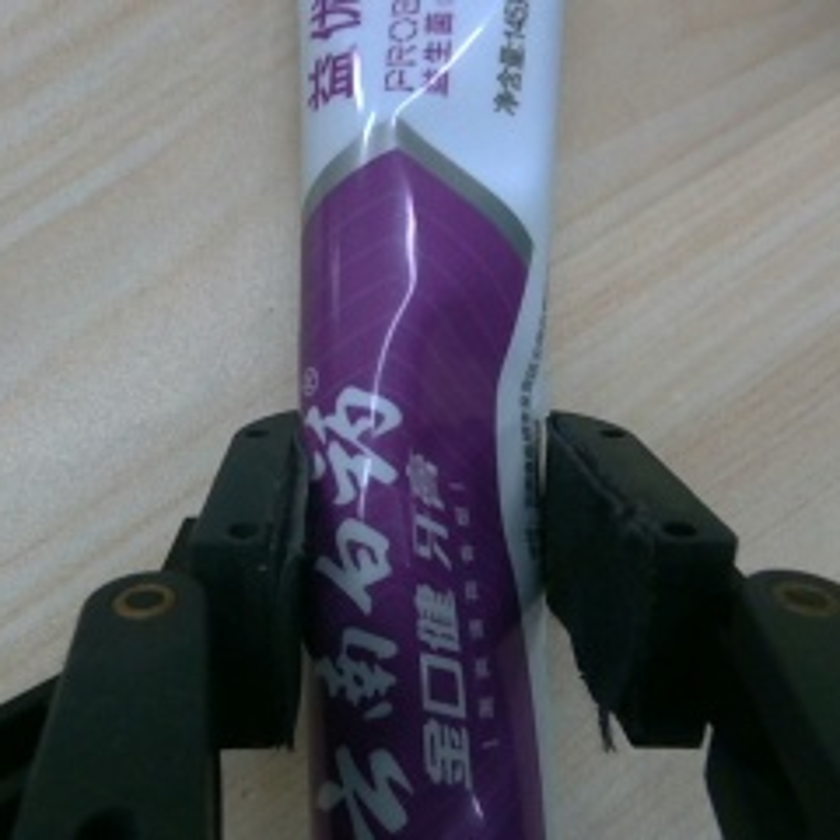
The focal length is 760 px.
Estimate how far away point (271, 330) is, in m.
0.114
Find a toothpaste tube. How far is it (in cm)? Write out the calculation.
Position in the image: (425, 71)
Endpoints: (306, 420), (537, 420)
Apparent size = 537 - 306 = 231 px
True size: about 2.7 cm
Distance from the camera = focal length * true size / apparent size = 760 * 2.7 / 231 = 8.9 cm
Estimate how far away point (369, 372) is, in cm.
8.3
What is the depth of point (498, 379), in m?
0.086
